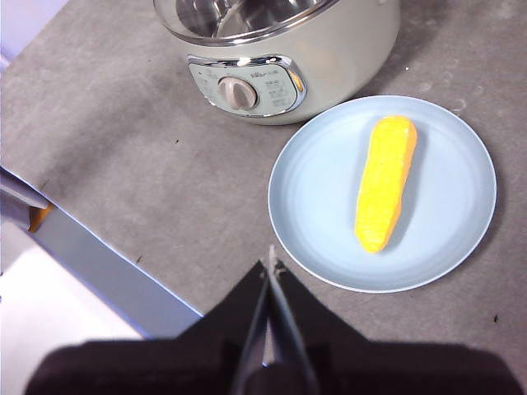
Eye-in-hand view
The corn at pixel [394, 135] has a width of 3.6cm.
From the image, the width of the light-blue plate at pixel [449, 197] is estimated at 19.8cm.
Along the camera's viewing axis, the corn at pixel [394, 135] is 33.6cm out.
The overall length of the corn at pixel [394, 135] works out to 12.8cm.
